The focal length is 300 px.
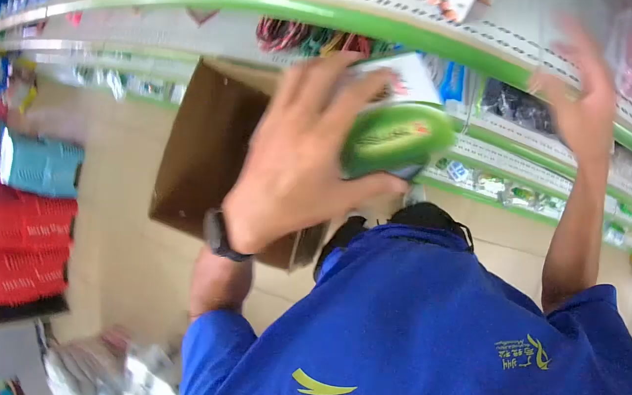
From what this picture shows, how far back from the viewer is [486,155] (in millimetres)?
994

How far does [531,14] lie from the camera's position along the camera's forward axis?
0.314 m

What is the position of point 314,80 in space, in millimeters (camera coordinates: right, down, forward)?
(-3, -89, 220)

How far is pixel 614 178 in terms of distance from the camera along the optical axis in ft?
1.965

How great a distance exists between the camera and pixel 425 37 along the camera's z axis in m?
0.349

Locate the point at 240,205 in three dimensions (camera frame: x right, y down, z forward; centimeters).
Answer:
(-6.1, 0.7, 23.6)

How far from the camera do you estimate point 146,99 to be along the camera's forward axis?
1797mm

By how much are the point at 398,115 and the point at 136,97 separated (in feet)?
7.188

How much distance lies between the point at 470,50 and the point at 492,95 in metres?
0.290

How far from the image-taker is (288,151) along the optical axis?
8.45 inches

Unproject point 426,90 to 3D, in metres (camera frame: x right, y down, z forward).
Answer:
(0.093, -0.093, 0.237)

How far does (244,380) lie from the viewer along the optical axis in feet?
0.751

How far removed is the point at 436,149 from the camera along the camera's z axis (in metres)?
0.234

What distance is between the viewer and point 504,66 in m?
0.349
